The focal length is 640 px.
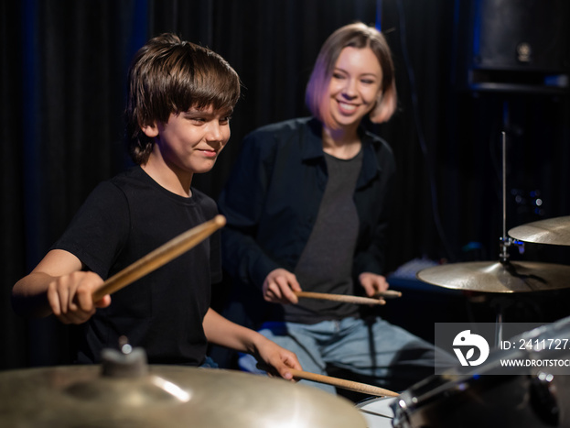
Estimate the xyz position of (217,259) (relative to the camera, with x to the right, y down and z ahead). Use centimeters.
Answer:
(-18, 12, 168)

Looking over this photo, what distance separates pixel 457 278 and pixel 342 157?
0.76 meters

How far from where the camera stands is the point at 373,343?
194 centimetres

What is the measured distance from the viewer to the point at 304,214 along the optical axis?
2062 mm

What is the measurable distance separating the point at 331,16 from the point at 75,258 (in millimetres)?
1958

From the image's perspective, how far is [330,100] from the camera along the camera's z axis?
81.8 inches

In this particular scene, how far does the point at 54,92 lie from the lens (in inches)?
70.2

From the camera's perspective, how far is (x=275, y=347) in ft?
4.92

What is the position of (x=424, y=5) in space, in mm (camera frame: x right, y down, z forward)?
(697, -1038, 3200)

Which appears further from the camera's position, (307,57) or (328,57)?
(307,57)

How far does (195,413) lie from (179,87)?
2.83ft

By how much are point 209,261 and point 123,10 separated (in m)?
0.89

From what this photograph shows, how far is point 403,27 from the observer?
314 centimetres

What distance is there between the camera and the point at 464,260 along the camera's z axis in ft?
9.39

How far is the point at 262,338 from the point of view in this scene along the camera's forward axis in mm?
1527

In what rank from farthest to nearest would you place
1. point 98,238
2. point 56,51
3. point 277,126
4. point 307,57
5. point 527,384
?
point 307,57 → point 277,126 → point 56,51 → point 98,238 → point 527,384

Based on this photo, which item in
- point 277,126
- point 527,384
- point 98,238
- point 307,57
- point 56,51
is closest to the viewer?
point 527,384

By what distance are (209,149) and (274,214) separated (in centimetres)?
68

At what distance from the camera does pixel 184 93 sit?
1379 mm

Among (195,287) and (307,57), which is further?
(307,57)

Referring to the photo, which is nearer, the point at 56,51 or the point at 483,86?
the point at 56,51

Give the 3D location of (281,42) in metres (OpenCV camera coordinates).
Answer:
(-0.01, -0.68, 2.55)

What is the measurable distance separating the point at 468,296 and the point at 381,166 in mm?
659
